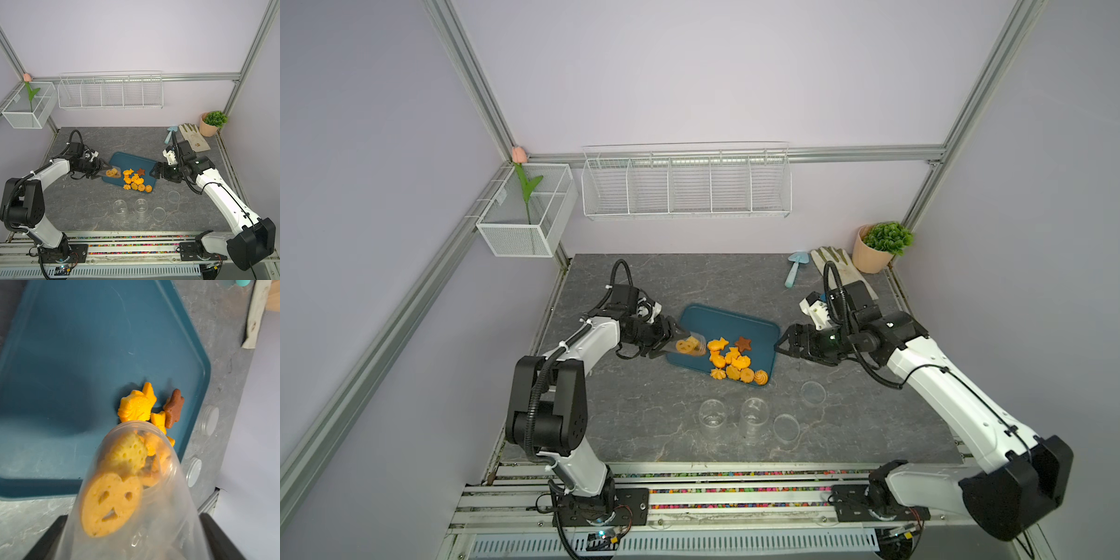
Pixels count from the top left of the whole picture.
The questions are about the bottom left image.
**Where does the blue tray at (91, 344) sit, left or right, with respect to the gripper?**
left

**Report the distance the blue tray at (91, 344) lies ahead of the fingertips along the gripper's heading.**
approximately 100 mm

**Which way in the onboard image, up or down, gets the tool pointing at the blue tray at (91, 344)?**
up

